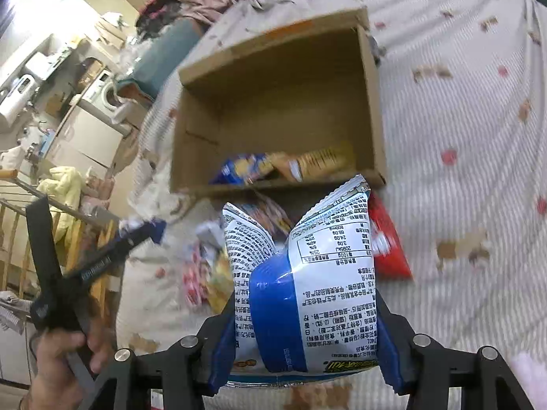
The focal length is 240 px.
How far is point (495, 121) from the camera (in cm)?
22.4
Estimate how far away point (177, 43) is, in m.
0.524
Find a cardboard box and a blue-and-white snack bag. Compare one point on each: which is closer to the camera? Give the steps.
Cardboard box: pixel (298, 88), depth ~ 33.3 cm
Blue-and-white snack bag: pixel (305, 308), depth ~ 9.0 cm
Comparison: 9.0 < 33.3
Answer: blue-and-white snack bag
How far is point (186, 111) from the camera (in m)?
0.315
